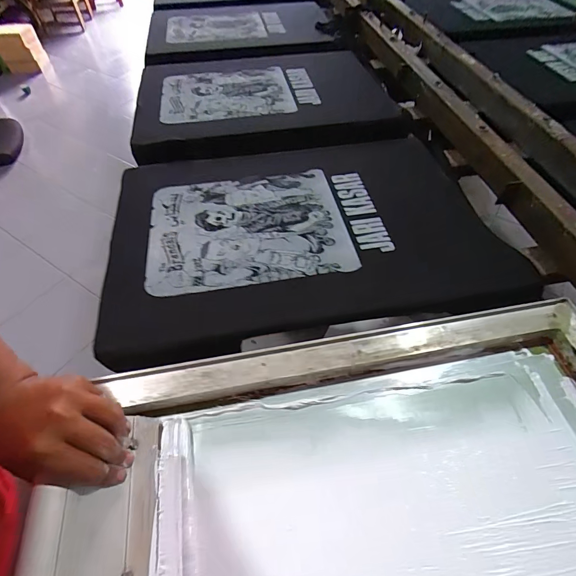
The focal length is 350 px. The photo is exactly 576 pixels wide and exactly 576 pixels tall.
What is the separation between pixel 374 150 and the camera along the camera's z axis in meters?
0.706

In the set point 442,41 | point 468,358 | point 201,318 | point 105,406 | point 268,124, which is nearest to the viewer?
point 105,406

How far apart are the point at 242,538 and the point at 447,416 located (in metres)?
0.246

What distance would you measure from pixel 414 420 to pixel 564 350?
0.691ft

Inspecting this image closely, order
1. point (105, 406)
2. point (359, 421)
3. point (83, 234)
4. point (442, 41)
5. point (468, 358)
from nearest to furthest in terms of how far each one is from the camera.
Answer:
point (105, 406)
point (359, 421)
point (468, 358)
point (442, 41)
point (83, 234)

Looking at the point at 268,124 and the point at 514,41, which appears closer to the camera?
the point at 268,124

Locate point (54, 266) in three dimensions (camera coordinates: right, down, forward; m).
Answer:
(-1.191, -0.109, 1.769)

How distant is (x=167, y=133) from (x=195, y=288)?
43.2 centimetres

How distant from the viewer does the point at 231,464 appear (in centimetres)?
36.2

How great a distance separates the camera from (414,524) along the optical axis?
0.324 m

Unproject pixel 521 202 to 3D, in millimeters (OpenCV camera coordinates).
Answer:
(376, -138, 555)

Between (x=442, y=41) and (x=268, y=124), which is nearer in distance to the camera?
(x=268, y=124)

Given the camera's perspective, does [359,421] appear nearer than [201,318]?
Yes

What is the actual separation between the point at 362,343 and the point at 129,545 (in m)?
0.291

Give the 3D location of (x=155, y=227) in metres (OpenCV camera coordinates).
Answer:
(-0.217, -0.098, 0.565)

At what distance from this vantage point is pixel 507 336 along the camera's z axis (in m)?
0.417

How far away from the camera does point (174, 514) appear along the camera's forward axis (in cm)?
32.4

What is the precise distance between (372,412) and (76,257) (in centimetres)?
188.0

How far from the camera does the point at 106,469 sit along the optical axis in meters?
0.289

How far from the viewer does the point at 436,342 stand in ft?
1.347

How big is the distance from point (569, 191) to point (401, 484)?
0.636m

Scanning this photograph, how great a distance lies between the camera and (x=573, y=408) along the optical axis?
0.388 m

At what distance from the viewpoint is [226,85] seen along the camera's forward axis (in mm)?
859
